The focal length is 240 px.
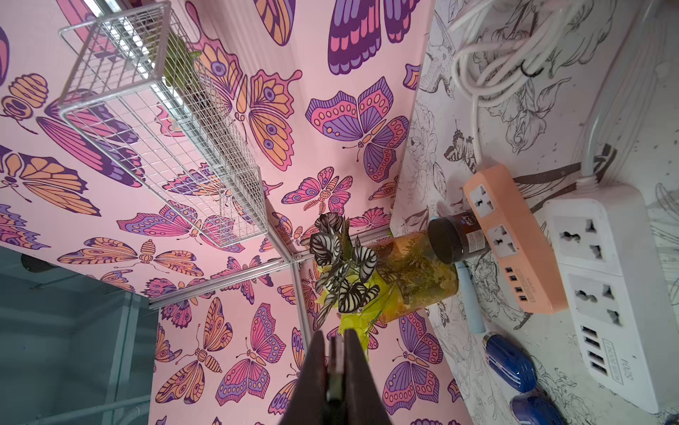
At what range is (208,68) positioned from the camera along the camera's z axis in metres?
0.364

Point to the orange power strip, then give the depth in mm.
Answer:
(514,239), 266 mm

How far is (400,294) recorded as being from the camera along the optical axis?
476 mm

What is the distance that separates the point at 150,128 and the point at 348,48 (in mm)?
362

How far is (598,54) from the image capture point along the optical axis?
0.579ft

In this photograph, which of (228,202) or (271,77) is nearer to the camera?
(271,77)

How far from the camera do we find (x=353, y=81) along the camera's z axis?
0.438 metres

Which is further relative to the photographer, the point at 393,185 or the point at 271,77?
the point at 393,185

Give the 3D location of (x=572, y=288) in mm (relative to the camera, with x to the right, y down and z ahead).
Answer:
(213, 66, 212)

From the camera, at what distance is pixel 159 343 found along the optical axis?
0.867 metres

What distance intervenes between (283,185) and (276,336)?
0.528 metres

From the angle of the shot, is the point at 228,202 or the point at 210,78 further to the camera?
the point at 228,202

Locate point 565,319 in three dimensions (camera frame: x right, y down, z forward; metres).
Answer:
(0.258, 0.116, 0.265)

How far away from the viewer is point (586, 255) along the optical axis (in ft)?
0.633

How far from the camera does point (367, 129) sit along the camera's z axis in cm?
53.7

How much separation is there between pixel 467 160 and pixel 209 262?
0.826 m

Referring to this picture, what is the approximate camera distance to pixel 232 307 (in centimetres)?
90.0

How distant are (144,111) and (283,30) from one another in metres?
0.258
